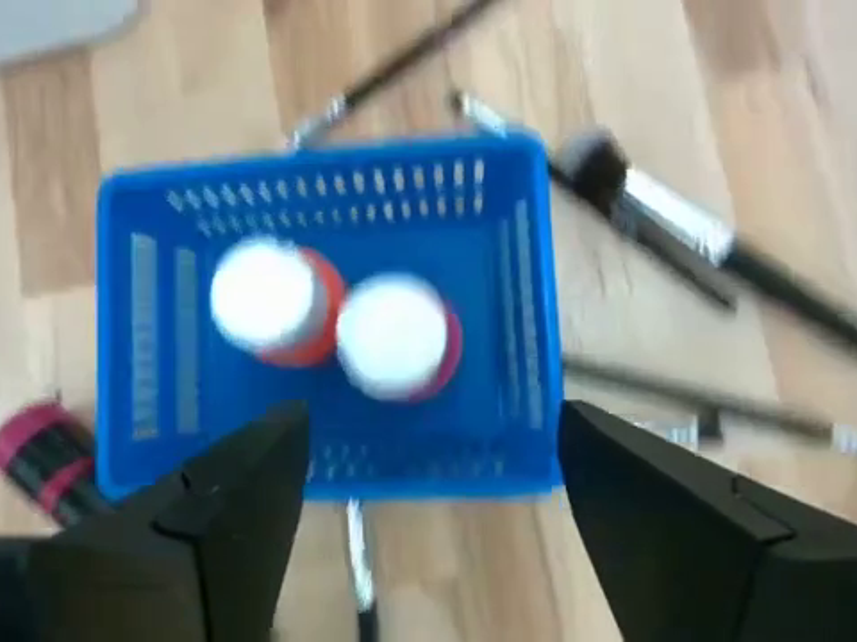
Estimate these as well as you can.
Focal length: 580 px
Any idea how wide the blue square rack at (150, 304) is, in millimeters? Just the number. 154
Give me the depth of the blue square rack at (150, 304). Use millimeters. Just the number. 224
